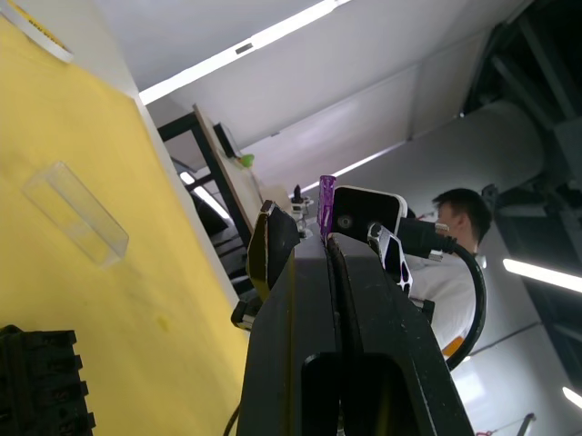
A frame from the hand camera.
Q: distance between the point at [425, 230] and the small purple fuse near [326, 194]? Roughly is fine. About 12 cm.
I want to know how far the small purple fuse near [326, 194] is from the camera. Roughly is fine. About 11 cm.
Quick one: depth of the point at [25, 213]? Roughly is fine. About 24 cm.
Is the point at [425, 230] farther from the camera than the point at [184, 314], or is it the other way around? The point at [184, 314].
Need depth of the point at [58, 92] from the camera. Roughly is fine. About 39 cm.
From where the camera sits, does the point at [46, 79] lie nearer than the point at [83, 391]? No.
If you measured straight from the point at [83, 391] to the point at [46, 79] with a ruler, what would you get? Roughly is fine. About 34 cm.
